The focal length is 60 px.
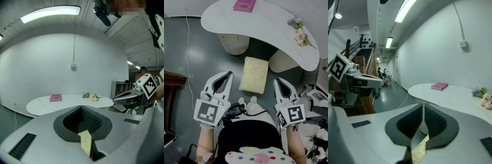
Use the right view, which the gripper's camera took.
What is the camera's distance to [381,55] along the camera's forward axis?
4781 millimetres

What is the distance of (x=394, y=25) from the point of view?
1928 millimetres

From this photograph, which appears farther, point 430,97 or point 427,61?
point 427,61

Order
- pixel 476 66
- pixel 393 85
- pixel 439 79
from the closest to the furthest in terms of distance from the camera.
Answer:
pixel 476 66, pixel 439 79, pixel 393 85

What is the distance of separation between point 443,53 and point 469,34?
47.2 cm

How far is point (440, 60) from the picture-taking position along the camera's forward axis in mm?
876

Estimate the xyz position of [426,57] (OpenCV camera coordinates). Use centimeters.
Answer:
(34.6, -54.5, 120.9)

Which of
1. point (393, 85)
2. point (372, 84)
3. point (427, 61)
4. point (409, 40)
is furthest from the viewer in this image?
point (393, 85)

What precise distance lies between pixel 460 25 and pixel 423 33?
922 mm

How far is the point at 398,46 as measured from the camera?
10.834 ft

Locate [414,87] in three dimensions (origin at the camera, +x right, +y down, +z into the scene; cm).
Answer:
(7.8, 9.3, 97.0)

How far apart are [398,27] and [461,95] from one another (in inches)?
124.15

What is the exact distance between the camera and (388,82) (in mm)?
4864

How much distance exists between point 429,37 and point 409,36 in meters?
1.231

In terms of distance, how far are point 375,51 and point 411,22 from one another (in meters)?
2.557

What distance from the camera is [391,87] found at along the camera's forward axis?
3.813 metres

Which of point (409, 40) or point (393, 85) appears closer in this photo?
point (409, 40)

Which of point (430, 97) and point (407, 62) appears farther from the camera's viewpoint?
point (407, 62)

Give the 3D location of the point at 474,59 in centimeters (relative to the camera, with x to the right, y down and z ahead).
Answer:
(72.2, -24.7, 40.1)

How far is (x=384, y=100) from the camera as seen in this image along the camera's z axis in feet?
7.621

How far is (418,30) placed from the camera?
4.324 feet

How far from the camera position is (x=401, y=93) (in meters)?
2.866

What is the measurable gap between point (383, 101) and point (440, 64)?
90.29 inches
